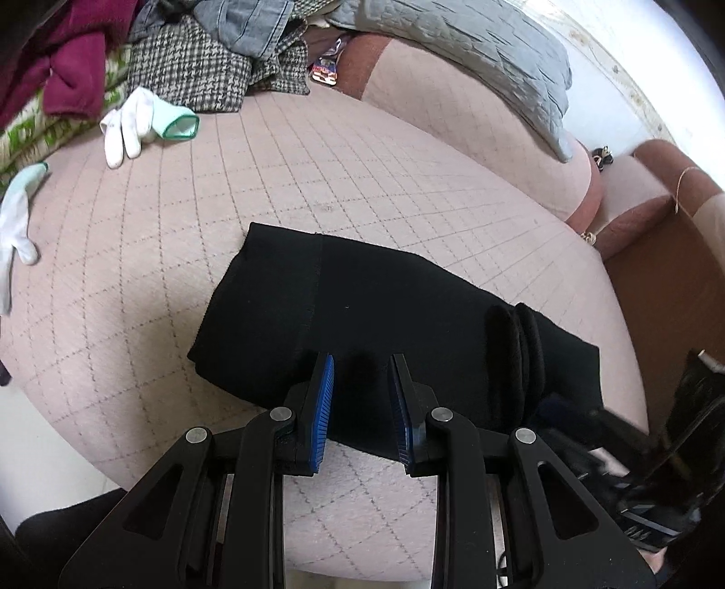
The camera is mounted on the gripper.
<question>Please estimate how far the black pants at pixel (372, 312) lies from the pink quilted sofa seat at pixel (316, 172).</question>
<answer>19 centimetres.</answer>
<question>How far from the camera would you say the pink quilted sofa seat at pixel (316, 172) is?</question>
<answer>28 centimetres.</answer>
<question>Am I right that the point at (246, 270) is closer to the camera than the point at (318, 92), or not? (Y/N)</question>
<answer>Y.</answer>
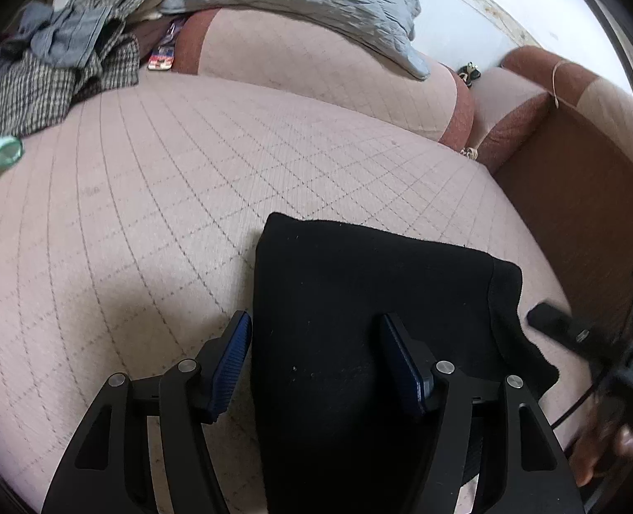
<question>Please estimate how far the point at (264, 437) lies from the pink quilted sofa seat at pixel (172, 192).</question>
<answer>19 centimetres.</answer>
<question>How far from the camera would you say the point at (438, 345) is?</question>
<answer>13 centimetres.</answer>
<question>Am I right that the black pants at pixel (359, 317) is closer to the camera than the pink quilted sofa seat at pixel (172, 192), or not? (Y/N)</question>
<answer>Y.</answer>
